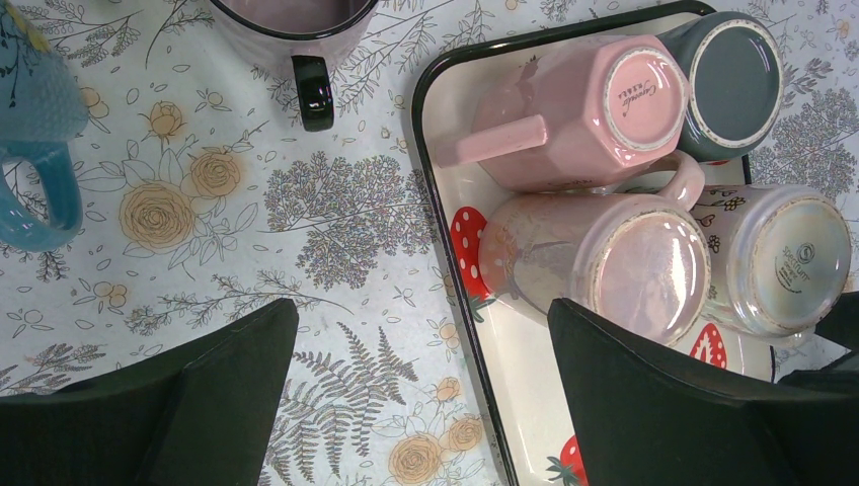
**Question:** In the horizontal range covered by the mauve mug seen at 294,35 and the dark green mug seen at 723,50, is the mauve mug seen at 294,35 at the left or right end?
**Answer:** left

**Question:** If the arm must stay on the far side of the dark green mug seen at 723,50 from the pink faceted mug seen at 576,124, which side of the dark green mug seen at 723,50 should it be on, right or left?
**Answer:** right

**Question:** The arm must reach the pink faceted mug seen at 576,124, starting from the blue mug seen at 43,108; which direction across the image is that, right or left?
**Answer:** right

**Question:** Suppose the image is rotated 180 degrees. Which of the pink faceted mug seen at 576,124 or the dark green mug seen at 723,50 would end up nearer the top edge?
**Answer:** the pink faceted mug

